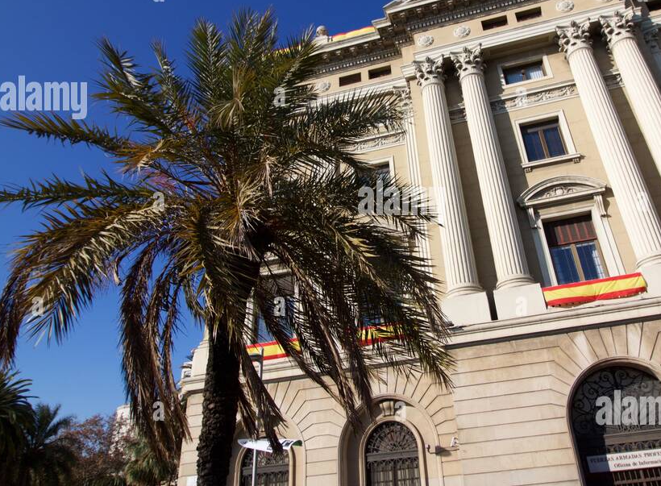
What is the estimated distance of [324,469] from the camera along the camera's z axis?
46.8 feet

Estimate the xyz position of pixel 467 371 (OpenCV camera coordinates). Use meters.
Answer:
(3.69, 3.43, 12.98)

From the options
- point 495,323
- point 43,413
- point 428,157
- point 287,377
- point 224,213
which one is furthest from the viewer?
point 43,413

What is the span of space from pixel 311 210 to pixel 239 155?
1.73m

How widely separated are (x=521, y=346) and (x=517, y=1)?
47.2 ft

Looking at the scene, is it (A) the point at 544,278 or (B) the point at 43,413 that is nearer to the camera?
(A) the point at 544,278

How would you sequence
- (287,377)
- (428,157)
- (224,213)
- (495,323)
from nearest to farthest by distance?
(224,213) < (495,323) < (287,377) < (428,157)

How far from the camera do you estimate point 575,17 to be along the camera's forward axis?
58.9ft

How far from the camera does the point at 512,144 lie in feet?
57.2

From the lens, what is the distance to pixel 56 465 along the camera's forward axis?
3449cm

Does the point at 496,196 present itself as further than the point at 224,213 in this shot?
Yes

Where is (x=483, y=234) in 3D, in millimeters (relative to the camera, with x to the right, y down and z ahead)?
(5173, -305, 16312)

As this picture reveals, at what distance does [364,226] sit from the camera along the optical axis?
8.00 metres

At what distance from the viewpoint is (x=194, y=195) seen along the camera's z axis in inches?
342

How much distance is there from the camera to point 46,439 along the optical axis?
3516 cm

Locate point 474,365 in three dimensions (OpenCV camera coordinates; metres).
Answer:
(3.87, 3.27, 12.98)

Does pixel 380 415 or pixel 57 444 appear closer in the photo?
pixel 380 415

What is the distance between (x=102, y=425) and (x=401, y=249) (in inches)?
2090

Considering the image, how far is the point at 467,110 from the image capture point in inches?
705

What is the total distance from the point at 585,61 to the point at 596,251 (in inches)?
285

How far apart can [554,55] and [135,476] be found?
39161 millimetres

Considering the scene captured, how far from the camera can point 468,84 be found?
18.4m

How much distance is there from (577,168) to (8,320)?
1562 centimetres
